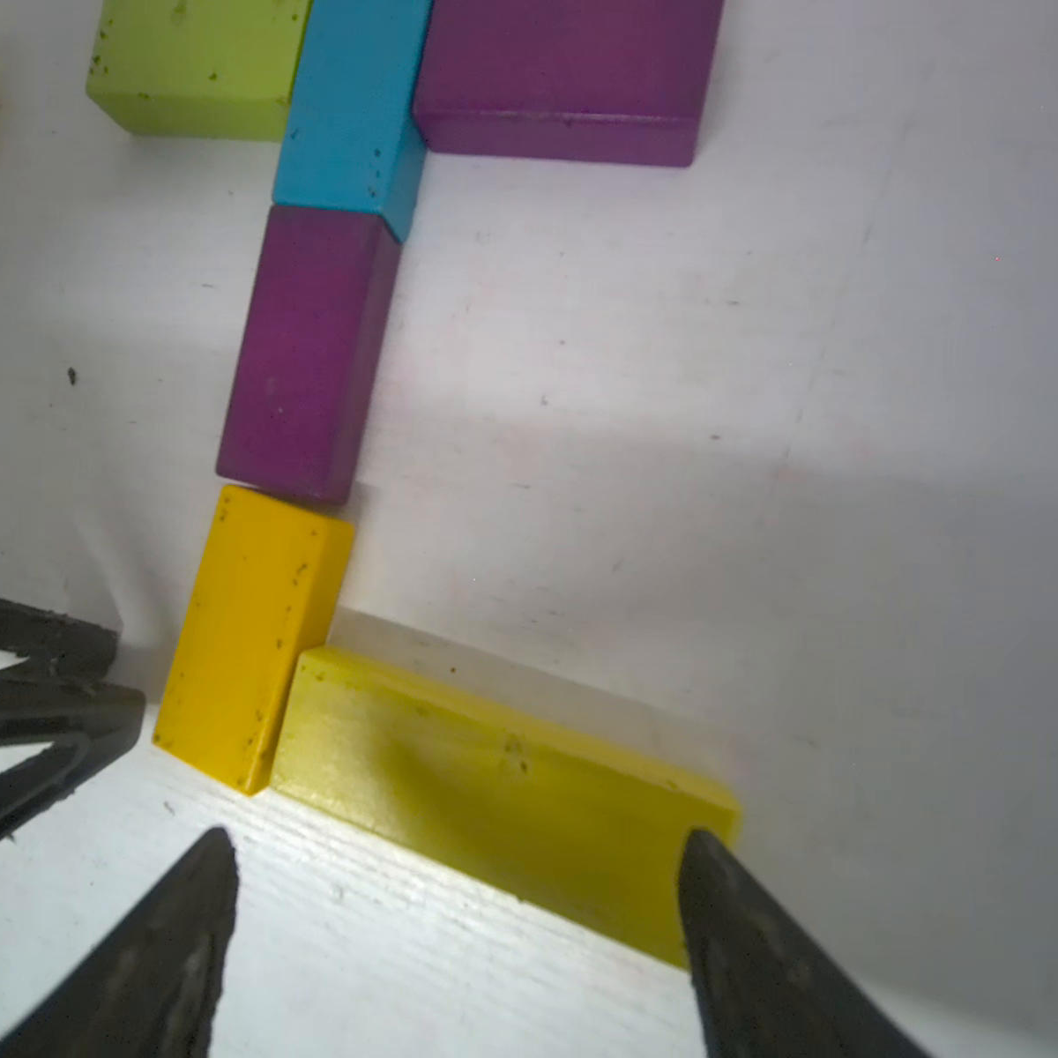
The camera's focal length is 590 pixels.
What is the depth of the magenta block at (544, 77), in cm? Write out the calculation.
Real size ~ 5.8 cm
Edge pixels: (419, 73), (708, 84)
Apparent size = sqrt((708 - 419)**2 + (84 - 73)**2) = 289 px
Depth = focal length * real size / apparent size = 590 * 5.8 / 289 = 11.8 cm
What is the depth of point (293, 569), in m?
0.13
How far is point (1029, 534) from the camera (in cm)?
10.6
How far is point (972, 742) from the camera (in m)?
0.11
